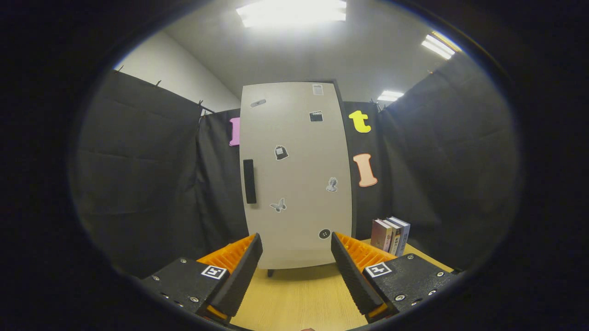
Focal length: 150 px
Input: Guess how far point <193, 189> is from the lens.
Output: 104.1 centimetres
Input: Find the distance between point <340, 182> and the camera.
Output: 42.0 centimetres
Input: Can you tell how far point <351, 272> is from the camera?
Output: 8.1 centimetres
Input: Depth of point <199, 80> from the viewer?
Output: 139.9 centimetres
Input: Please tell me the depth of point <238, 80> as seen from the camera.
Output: 213.0 centimetres
